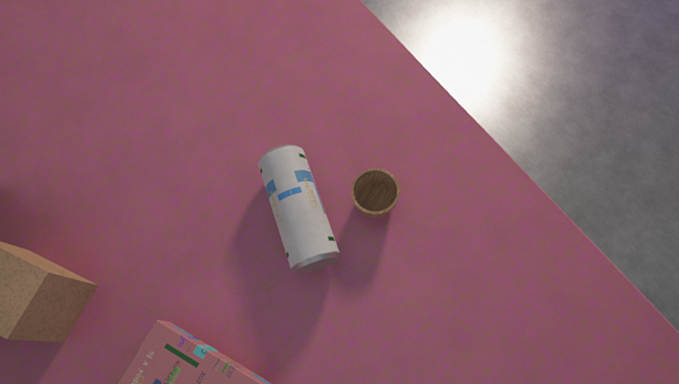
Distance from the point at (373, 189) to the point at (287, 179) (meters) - 0.104 m
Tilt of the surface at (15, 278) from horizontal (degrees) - 0°
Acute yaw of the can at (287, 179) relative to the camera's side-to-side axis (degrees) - 71°
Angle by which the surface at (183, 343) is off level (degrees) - 1°
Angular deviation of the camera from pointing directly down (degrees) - 19°
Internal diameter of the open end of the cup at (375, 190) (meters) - 0.046 m
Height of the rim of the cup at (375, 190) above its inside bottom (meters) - 0.034 m
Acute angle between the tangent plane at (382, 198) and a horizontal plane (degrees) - 0°
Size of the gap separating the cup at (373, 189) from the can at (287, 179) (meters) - 0.032 m
